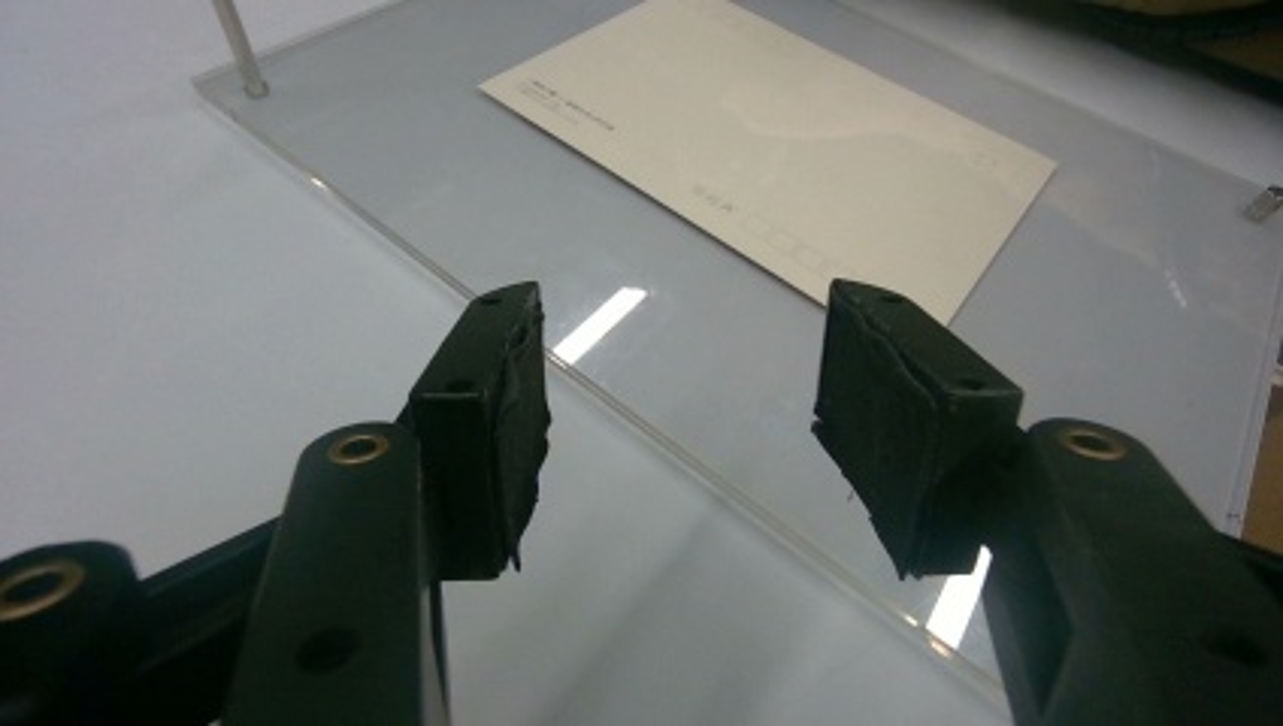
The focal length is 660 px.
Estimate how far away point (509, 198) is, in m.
0.212
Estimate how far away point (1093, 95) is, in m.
0.292
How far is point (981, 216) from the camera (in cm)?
23.3
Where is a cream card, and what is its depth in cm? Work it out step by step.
Pixel: (773, 137)
Opposite edges: (556, 45), (991, 257)
Size in the image = √((991 − 556)² + (257 − 45)²) = 484 px
Physical size ≈ 18.7 cm
Distance from the camera = focal length × physical size / size in the image = 660 × 18.7 / 484 = 25.5 cm
